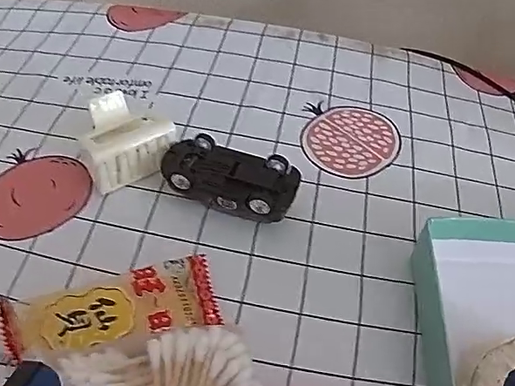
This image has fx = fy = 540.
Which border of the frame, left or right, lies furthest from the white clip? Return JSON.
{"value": "right"}
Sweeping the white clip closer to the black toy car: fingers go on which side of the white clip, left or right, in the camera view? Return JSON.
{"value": "left"}
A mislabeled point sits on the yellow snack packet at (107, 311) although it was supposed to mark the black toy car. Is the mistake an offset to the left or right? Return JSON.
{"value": "left"}
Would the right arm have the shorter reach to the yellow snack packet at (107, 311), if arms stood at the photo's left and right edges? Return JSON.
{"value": "no"}
